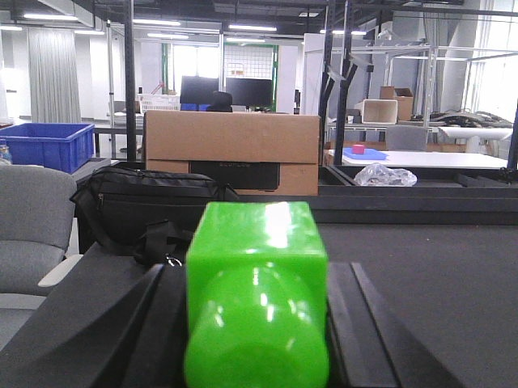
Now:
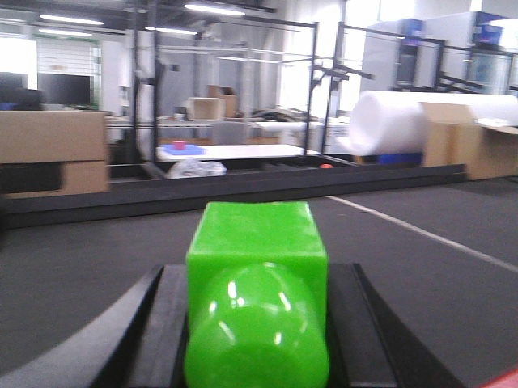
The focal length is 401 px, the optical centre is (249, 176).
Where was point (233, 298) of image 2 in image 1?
moved
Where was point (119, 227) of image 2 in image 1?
[328, 232]
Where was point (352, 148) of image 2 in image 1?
out of view
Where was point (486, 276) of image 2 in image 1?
out of view
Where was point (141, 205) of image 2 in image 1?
[347, 211]
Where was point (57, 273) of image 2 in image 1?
hidden
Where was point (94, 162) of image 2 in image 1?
[308, 164]
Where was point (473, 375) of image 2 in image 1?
out of view
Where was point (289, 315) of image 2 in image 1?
moved
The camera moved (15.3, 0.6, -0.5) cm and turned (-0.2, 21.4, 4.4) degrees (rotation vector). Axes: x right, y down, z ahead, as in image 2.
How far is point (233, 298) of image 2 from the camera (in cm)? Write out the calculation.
In image 1: it moved, so can't triangulate
Depth ≈ 8.9 cm
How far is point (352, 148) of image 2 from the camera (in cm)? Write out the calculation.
In image 1: out of view, so can't triangulate
Depth ≈ 212.4 cm
